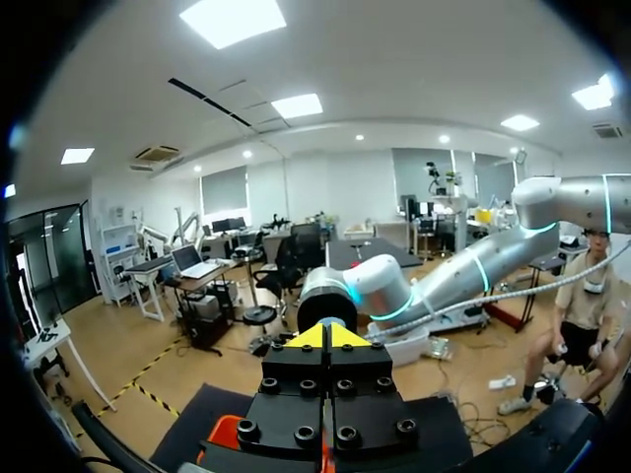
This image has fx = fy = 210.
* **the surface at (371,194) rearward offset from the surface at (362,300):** 4.40 metres
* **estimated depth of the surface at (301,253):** 2.99 metres
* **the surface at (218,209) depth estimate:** 5.29 metres
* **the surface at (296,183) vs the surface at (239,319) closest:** the surface at (239,319)
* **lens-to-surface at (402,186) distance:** 4.68 metres
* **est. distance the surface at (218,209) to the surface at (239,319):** 4.15 metres
